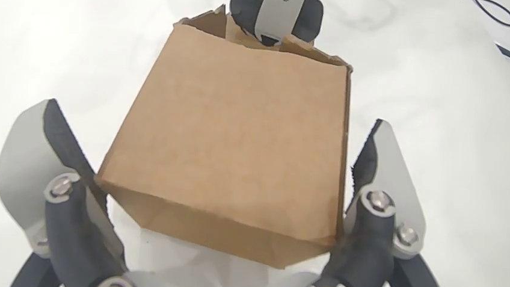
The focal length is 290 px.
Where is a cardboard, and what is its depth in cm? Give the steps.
Pixel: (227, 153)
Opposite edges: (136, 97), (343, 186)
Span in pixels = sqrt((343 - 136)^2 + (186 - 97)^2) = 225 px
True span: about 8.2 cm
Depth = focal length * true span / span in pixels = 290 * 8.2 / 225 = 10.6 cm
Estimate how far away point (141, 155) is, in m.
0.100
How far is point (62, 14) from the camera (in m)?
0.251
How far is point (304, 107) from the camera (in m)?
0.115
